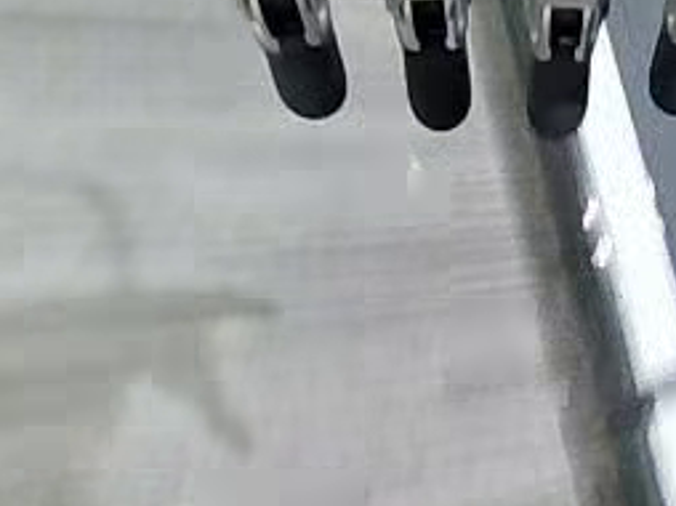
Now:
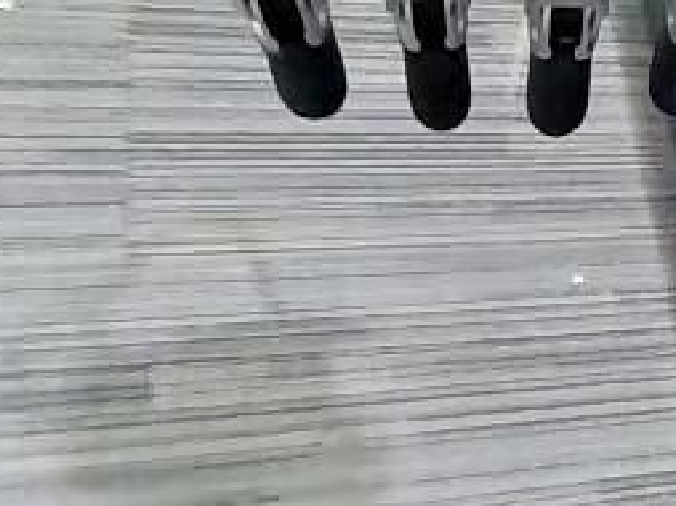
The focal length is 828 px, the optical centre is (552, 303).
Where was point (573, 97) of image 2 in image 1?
on the gripper
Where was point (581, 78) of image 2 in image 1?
on the gripper
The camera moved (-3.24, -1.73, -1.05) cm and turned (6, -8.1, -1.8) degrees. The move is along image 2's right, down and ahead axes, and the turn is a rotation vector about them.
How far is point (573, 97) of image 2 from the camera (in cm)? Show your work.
Match in image 1: it moves with the camera, so can't triangulate
Depth by eye ≈ 18.6 cm
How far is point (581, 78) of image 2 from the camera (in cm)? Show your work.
Match in image 1: it moves with the camera, so can't triangulate
Depth by eye ≈ 18.0 cm
